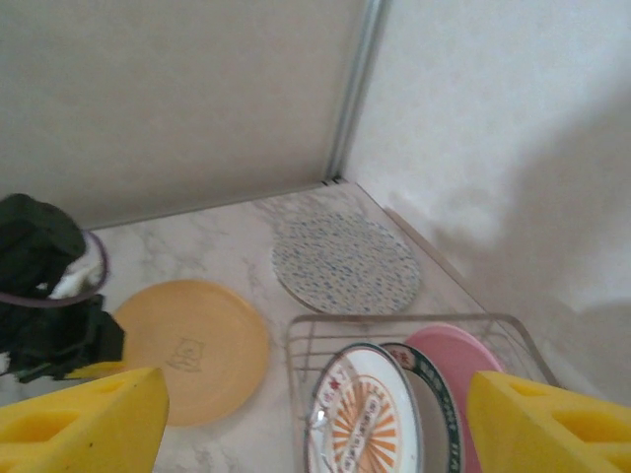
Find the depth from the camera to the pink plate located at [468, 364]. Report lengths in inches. 14
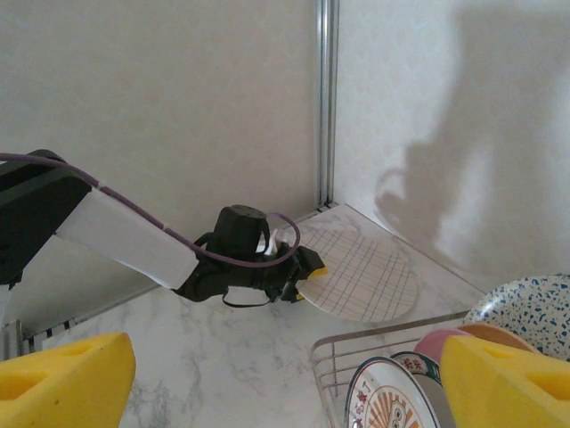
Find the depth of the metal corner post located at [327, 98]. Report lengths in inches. 31
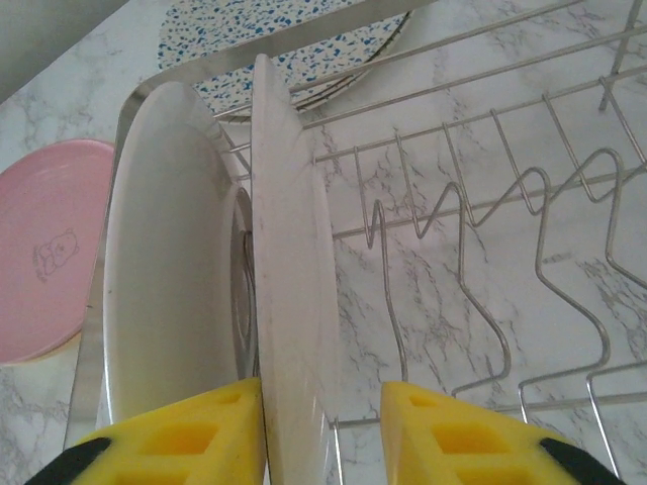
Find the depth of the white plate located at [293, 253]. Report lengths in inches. 4
